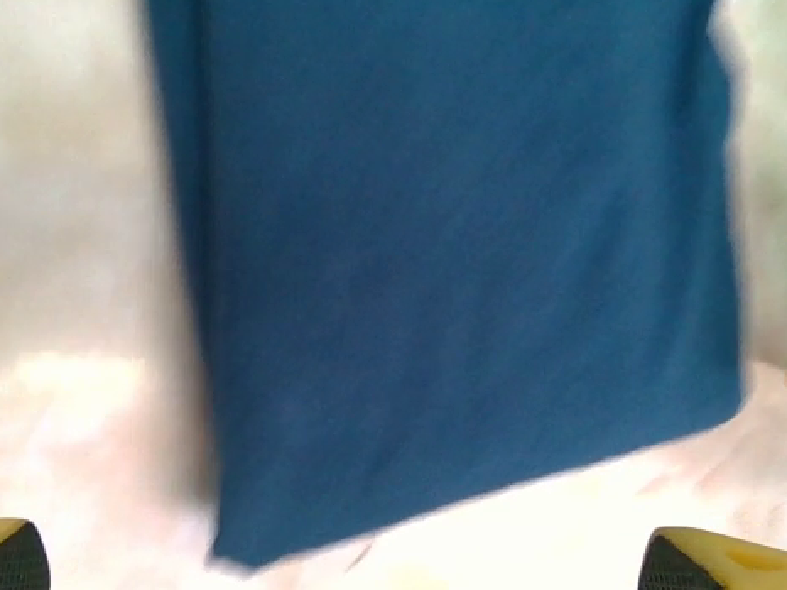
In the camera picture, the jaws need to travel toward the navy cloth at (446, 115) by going up.
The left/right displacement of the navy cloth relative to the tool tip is 28 mm to the right.
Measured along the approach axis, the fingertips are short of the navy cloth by 116 mm.
